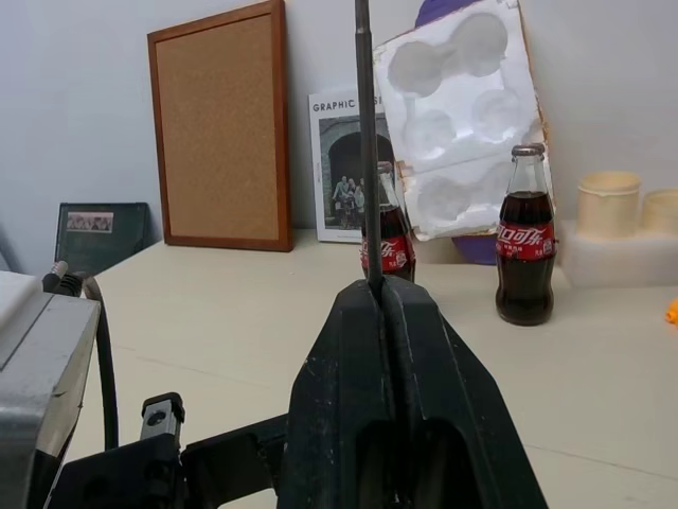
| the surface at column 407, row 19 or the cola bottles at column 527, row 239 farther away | surface at column 407, row 19 |
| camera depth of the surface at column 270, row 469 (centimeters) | 14.3 |
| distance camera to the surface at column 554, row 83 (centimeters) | 55.0 |
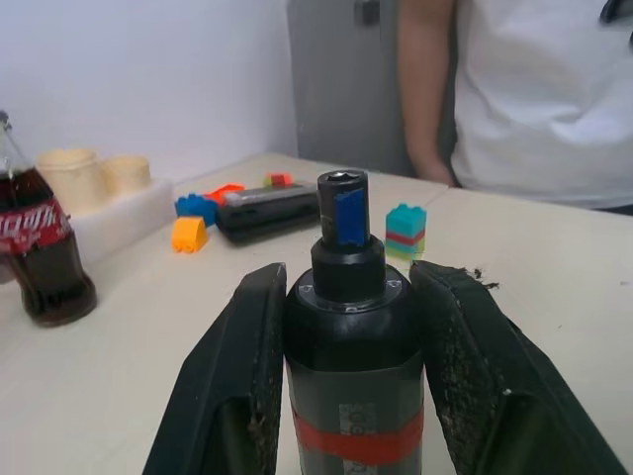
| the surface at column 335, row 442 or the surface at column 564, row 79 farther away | surface at column 564, row 79 |
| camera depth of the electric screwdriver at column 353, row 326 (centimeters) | 8.1 |
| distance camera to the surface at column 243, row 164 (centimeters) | 79.4 |
